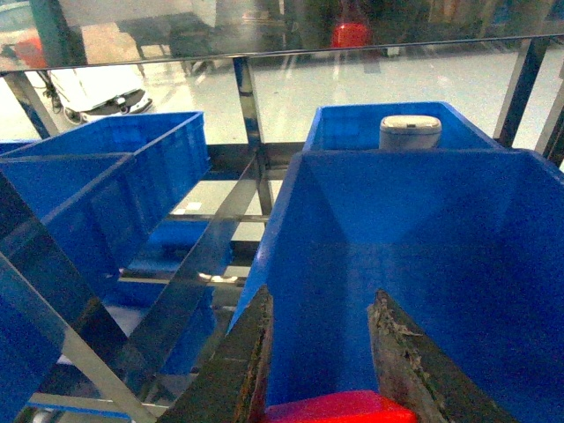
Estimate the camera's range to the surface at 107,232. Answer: 564 millimetres
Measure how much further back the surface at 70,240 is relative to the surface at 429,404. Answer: 415 millimetres
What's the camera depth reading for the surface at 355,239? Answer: 622 millimetres
